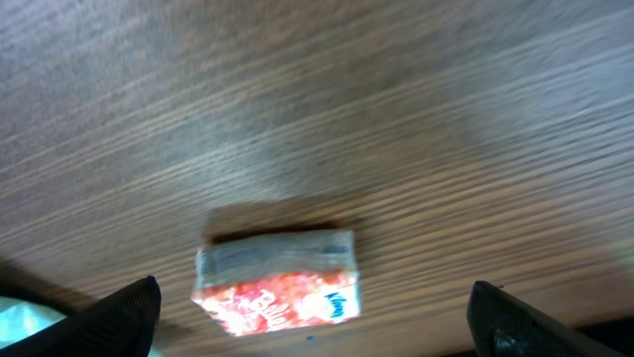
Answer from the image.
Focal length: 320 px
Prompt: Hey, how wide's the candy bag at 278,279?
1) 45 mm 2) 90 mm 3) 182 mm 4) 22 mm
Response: 1)

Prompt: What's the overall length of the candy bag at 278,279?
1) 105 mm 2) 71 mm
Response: 2)

